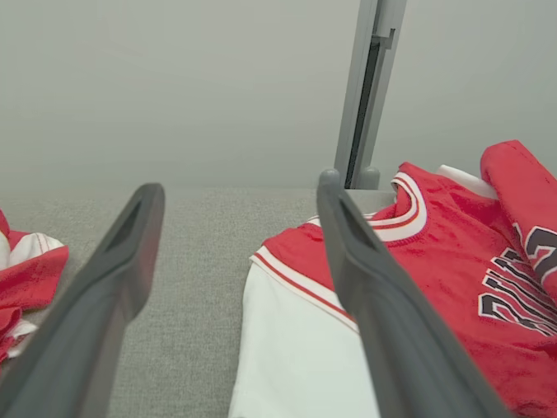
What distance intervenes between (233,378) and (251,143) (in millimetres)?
563

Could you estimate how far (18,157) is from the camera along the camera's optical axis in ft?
2.311

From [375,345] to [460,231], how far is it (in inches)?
13.00

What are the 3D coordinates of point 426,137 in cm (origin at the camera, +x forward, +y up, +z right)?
(79.1, 14.2, 29.1)

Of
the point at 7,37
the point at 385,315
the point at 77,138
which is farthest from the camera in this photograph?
the point at 77,138

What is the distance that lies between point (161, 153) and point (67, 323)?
2.316 feet

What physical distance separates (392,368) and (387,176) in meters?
0.777

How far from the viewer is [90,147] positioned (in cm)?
71.4

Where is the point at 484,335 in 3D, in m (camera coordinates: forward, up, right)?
(0.243, -0.075, 0.123)

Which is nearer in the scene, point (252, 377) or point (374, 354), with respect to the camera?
point (374, 354)

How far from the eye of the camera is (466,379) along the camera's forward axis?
0.063 m

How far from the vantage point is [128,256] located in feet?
0.257

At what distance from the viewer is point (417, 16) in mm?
675

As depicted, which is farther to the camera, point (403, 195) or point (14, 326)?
point (403, 195)

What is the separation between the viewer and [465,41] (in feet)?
2.313

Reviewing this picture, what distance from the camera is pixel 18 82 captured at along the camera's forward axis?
642 millimetres

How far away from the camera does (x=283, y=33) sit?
0.657m

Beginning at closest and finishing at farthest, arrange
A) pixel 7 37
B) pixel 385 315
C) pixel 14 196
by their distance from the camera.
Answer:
pixel 385 315 < pixel 14 196 < pixel 7 37

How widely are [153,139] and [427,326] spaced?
715 mm

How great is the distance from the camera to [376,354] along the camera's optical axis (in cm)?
7.3

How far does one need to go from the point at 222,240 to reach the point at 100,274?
0.277m

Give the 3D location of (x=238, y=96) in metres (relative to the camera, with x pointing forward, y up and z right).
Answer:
(0.700, 0.203, -0.071)

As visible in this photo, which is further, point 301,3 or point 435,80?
point 435,80
